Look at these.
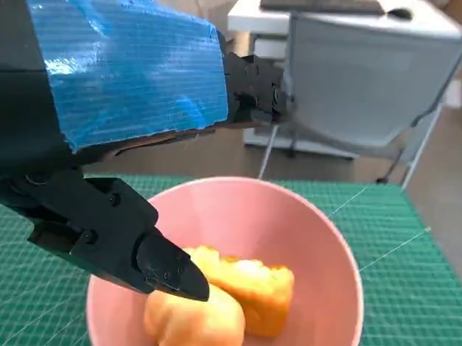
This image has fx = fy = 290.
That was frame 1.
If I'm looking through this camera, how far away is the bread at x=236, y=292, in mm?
Approx. 227 mm.

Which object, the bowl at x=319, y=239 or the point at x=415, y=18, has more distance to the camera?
The point at x=415, y=18.

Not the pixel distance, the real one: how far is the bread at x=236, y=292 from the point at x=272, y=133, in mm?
Approx. 1025 mm.

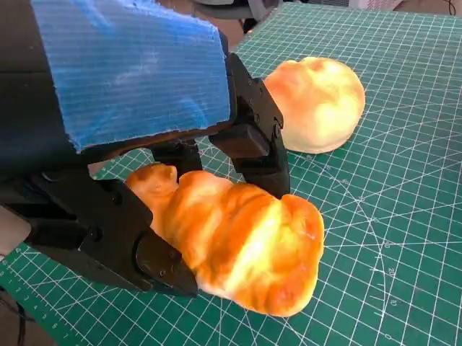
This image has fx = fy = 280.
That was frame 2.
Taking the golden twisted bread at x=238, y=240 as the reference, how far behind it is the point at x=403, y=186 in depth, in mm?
Approx. 66 mm.

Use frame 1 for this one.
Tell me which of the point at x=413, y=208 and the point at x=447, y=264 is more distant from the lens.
The point at x=413, y=208.

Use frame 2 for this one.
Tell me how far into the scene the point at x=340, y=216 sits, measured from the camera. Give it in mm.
Approx. 172 mm.

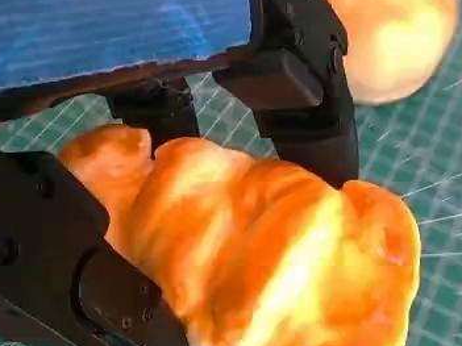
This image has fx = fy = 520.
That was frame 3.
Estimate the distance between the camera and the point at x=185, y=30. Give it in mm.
Approx. 71 mm.

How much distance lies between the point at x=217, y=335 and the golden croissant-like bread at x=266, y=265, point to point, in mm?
Approx. 18 mm.

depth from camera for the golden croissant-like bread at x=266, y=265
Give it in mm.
Approx. 107 mm.

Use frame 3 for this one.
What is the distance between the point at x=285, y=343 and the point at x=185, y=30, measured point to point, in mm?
Approx. 68 mm.

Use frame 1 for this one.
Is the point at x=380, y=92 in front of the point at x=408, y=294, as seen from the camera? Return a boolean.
False

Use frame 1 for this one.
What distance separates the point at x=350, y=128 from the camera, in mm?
Approx. 958 mm.

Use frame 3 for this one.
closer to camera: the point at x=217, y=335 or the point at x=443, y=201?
The point at x=217, y=335.

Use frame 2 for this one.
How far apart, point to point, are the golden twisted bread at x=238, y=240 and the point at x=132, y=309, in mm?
Approx. 84 mm.

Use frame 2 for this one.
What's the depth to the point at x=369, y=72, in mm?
Approx. 260 mm.

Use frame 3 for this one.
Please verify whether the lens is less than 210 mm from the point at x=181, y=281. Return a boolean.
True

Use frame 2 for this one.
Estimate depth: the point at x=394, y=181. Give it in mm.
Approx. 182 mm.

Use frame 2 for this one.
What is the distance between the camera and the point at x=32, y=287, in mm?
Approx. 168 mm.

